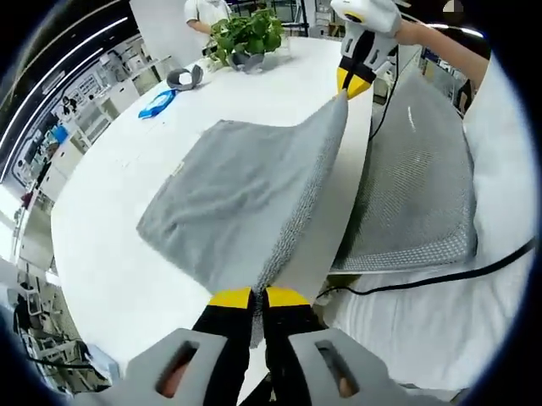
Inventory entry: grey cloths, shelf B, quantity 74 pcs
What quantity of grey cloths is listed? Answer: The listed quantity is 74 pcs.
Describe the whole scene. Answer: A grey cloth is spread on a white table and held by two grippers with yellow tips. A leafy green plant, a blue packet and a grey object sit further back on the table. Behind it is a cluttered indoor workspace with long ceiling lights, and someone in white stands near the plant.
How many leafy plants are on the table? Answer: There is one leafy plant on the table.
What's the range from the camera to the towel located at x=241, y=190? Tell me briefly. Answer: Roughly 309 millimetres.
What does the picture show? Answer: A gripper with yellow tips holds the edge of a grey cloth on a white table, while another gripper holds the cloth's far corner.
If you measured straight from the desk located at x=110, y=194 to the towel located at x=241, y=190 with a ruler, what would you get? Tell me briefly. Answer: 401 millimetres
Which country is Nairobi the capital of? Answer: Kenya
